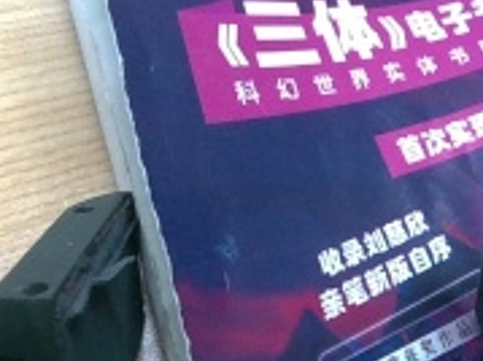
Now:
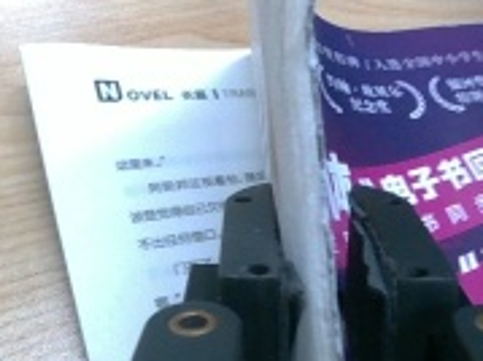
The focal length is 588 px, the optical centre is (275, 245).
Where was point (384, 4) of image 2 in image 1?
out of view
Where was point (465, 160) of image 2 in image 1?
out of view
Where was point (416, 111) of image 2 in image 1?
out of view
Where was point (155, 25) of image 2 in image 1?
out of view
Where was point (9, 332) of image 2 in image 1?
[39, 147]
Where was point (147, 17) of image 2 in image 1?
out of view
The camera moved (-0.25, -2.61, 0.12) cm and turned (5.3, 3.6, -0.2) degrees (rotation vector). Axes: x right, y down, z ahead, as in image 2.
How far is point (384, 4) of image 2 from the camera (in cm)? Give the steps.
In image 1: out of view, so can't triangulate
Depth ~ 20.0 cm
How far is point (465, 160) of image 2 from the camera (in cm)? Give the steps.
In image 1: out of view, so can't triangulate
Depth ~ 15.5 cm
